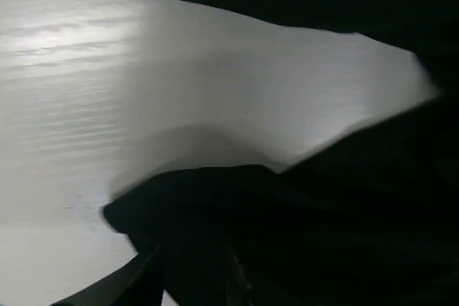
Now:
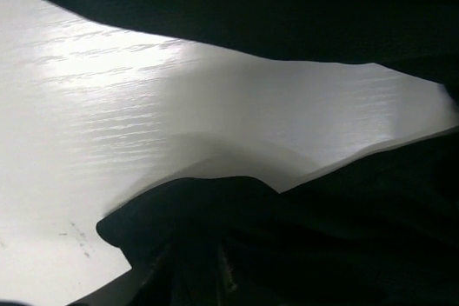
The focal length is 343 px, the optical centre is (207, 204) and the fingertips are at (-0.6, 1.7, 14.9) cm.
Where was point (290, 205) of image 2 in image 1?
[286, 190]
